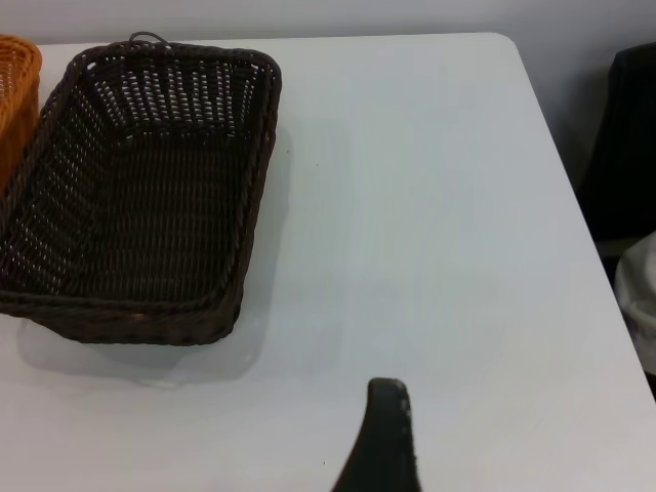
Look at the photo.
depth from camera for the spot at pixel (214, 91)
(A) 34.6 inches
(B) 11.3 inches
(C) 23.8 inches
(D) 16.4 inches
C
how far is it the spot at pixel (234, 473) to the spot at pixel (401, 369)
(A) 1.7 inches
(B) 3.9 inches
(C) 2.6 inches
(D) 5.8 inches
D
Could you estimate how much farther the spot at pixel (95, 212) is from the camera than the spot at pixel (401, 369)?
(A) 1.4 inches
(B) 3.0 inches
B
